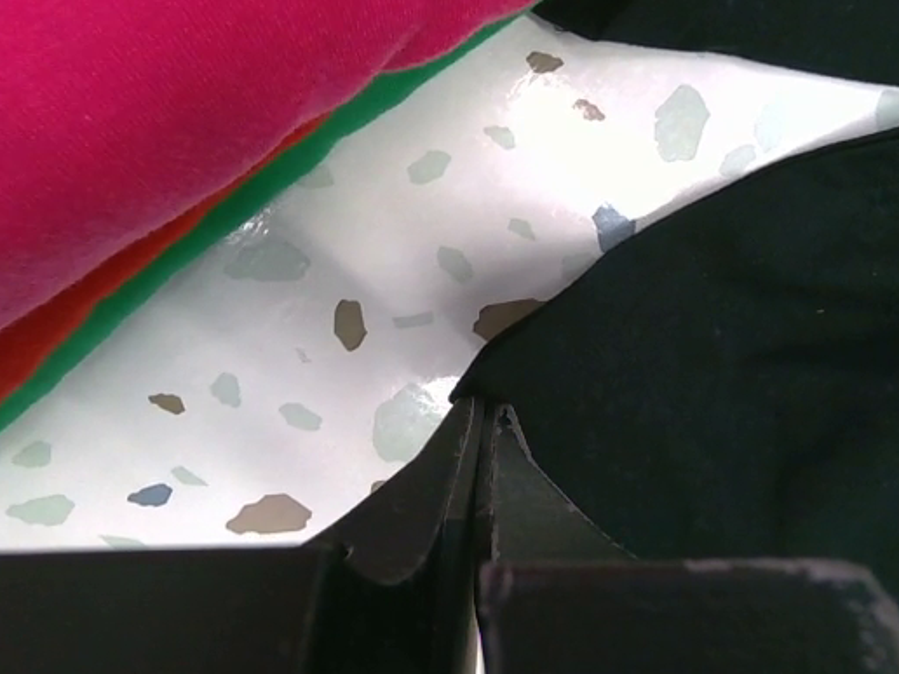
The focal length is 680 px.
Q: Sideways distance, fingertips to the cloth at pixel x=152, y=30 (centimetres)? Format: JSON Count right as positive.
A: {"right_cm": -2.9}
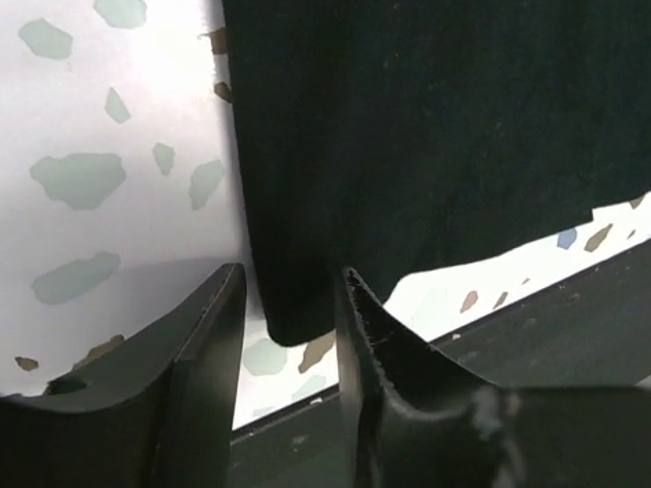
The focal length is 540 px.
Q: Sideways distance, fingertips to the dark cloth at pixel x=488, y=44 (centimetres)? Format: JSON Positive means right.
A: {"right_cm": 6.2}
